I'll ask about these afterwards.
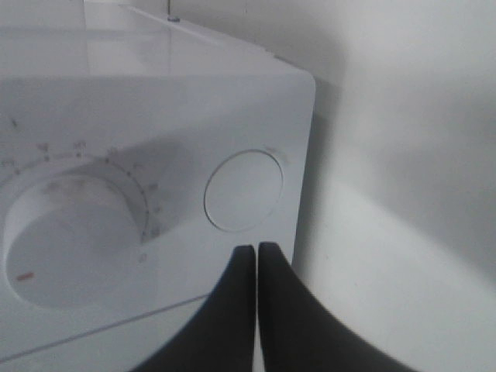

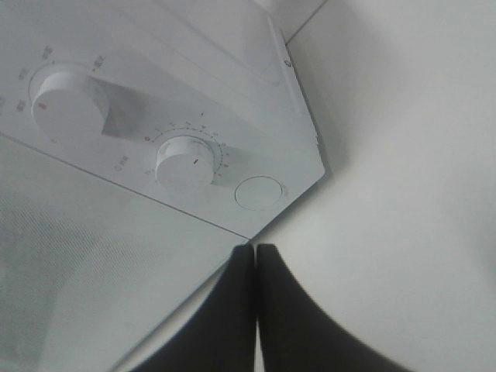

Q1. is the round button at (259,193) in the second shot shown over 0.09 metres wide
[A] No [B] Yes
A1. A

